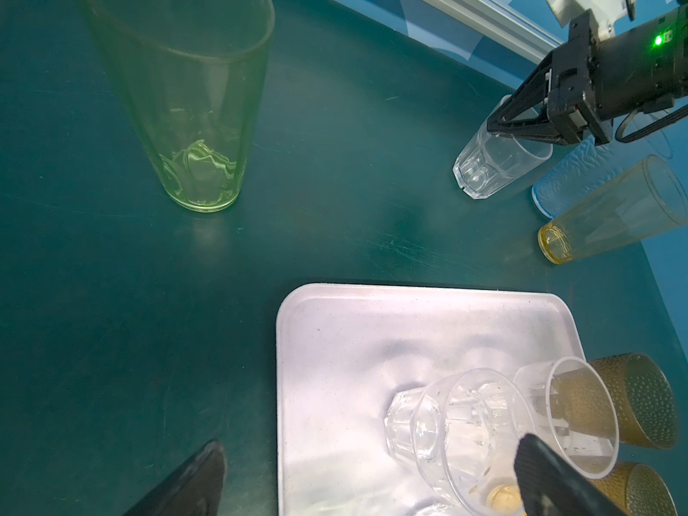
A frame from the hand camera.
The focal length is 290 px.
**From the fingertips, how far forward (along the gripper axis) is the lilac-pink tray seen at (342, 336)?
A. 14.1 centimeters
B. 8.8 centimeters
C. 5.5 centimeters**
A

**Horizontal alignment with the lilac-pink tray seen at (342, 336) requires moving which way, left or right?
A. right
B. left**
B

